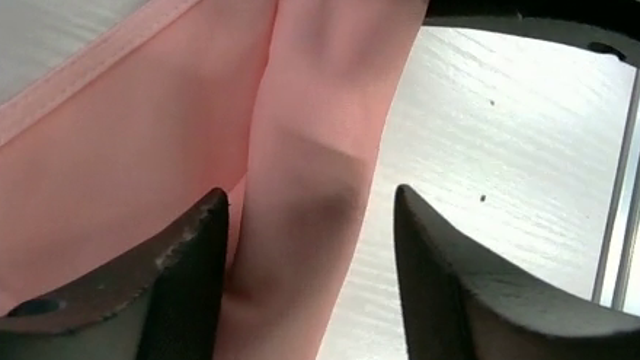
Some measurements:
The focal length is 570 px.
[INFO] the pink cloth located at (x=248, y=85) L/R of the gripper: left
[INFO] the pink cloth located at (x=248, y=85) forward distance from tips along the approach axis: 4.1 cm
